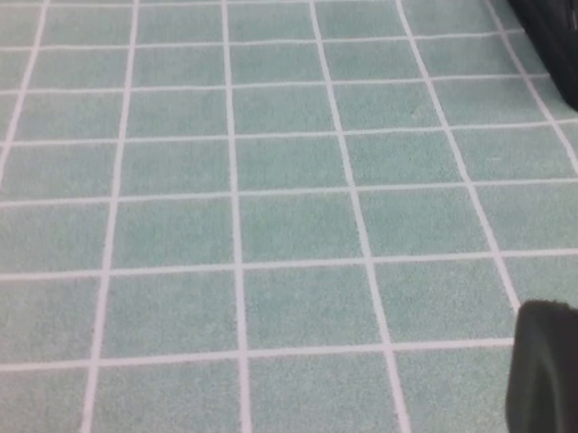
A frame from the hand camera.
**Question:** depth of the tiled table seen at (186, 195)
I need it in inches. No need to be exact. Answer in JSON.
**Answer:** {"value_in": 13}

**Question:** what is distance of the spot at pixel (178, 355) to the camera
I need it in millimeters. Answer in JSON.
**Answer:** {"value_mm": 278}

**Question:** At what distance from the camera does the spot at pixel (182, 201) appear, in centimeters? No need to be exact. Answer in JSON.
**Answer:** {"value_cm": 34}

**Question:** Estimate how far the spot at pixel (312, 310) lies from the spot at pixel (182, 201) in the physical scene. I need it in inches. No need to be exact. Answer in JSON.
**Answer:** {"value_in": 3}

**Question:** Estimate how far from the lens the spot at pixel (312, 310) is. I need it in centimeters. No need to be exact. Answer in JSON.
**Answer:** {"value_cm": 29}

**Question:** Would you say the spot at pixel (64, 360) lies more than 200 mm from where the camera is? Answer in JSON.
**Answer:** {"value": true}

